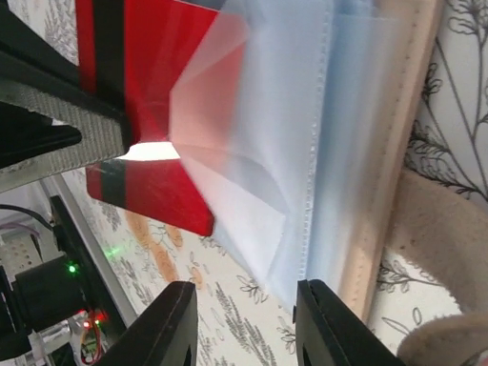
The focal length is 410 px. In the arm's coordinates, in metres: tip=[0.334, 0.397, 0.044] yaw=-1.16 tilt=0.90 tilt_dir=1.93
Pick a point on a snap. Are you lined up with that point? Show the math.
Snap: at (486, 361)
Where the gripper would land if it went straight down: (327, 259)
Offset right in the picture ~ 0.042 m
Offset up in the picture ~ 0.004 m
Picture right, in the arm's axes = (cos(yaw), sin(yaw)) = (cos(-1.16), sin(-1.16)) = (0.399, -0.917)
Picture up, in the arm's axes = (-sin(yaw), cos(yaw)) = (0.917, 0.399)
Move = offset right * picture right + offset up * picture up = 0.042 * (0.399, -0.917) + 0.004 * (0.917, 0.399) = (0.020, -0.037) m
Goal = tip + move = (0.334, 0.397) + (0.020, -0.037) = (0.354, 0.360) m
Length of the move = sqrt(0.020**2 + (-0.037)**2) = 0.042 m
Lined up (within 0.02 m)? 0.042 >= 0.02, so no
